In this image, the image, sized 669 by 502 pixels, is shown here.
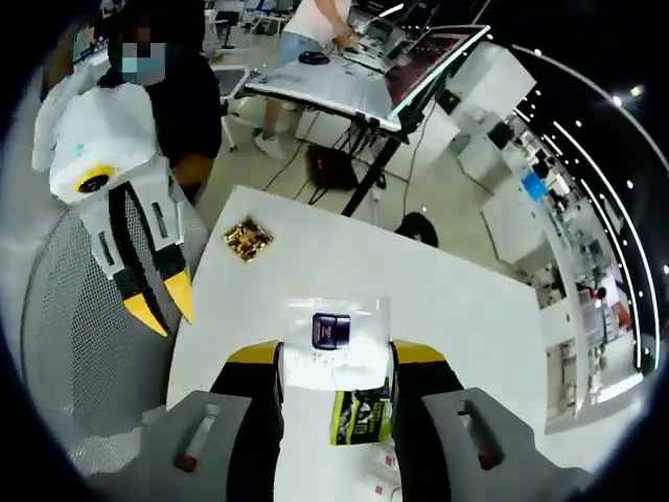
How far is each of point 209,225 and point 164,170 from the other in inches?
42.87

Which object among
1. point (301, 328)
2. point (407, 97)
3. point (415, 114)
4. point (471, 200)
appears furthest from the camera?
point (471, 200)

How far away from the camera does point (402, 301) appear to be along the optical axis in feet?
1.238

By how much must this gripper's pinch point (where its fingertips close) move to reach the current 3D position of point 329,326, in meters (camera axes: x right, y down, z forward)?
(-0.015, -0.011, -0.013)

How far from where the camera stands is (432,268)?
45.2 centimetres

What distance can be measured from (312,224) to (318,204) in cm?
104.1

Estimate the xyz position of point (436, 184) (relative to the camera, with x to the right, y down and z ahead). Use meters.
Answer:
(1.151, -0.707, 2.297)

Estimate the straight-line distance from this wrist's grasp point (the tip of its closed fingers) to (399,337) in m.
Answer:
0.251

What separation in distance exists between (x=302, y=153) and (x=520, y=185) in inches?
100.29

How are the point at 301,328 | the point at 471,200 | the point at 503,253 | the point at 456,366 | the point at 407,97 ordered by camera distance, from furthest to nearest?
the point at 471,200 > the point at 503,253 > the point at 456,366 > the point at 407,97 > the point at 301,328

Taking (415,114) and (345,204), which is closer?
(415,114)

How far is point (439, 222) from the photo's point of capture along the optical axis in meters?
1.917

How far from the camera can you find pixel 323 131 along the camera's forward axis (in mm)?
1617

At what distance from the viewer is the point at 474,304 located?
45.3 centimetres

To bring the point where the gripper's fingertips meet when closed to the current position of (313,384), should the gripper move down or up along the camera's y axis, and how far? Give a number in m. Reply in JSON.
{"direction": "down", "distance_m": 0.027}

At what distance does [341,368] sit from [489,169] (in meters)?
3.742

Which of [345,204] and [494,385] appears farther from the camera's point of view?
[345,204]

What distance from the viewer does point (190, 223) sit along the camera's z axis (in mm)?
269

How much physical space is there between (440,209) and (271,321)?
2.154 m

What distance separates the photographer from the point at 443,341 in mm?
367

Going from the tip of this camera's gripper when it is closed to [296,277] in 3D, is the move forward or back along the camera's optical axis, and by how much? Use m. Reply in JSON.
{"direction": "forward", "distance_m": 0.197}

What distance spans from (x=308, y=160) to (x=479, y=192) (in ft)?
9.017

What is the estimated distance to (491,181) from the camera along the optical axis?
9.329ft

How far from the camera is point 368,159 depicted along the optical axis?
184.6cm

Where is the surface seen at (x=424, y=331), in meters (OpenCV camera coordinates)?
(0.163, 0.157, 0.363)

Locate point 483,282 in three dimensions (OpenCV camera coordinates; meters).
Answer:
(0.409, 0.103, 0.512)

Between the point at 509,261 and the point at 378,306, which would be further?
the point at 509,261
